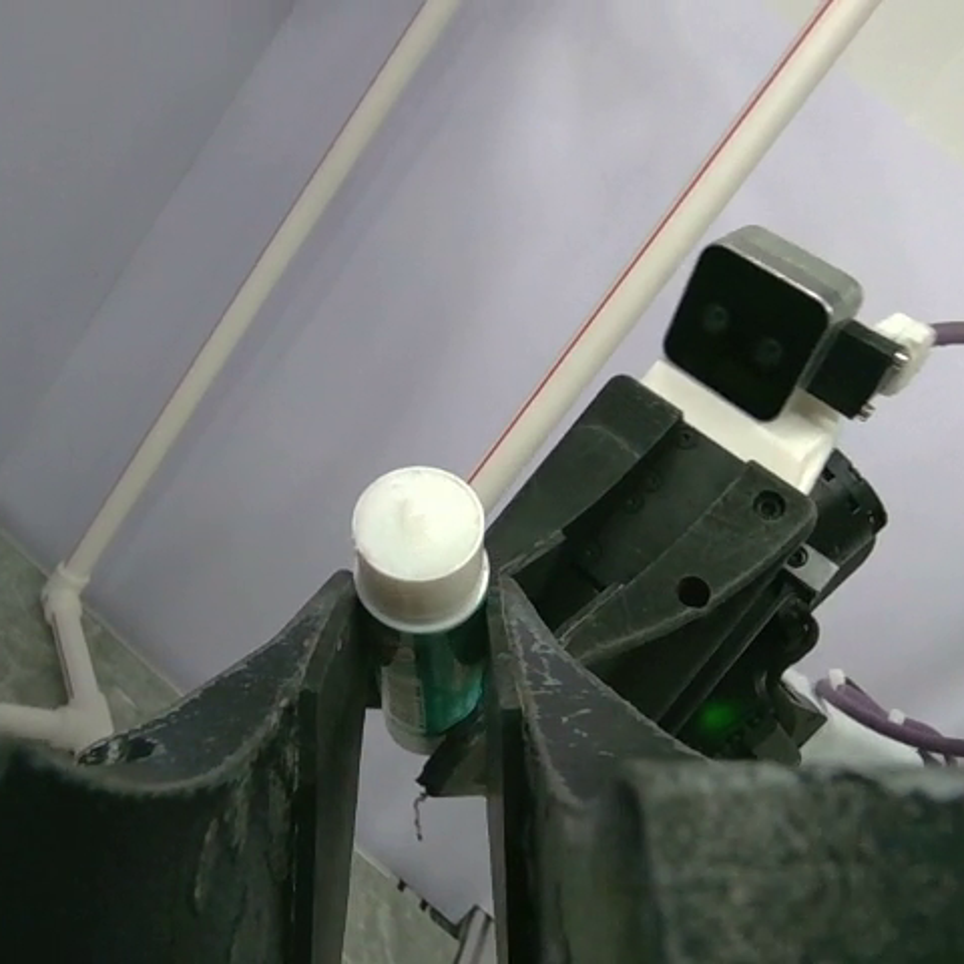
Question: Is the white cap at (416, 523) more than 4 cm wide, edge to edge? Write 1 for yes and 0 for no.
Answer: 0

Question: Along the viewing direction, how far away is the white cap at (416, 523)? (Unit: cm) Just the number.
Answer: 12.4

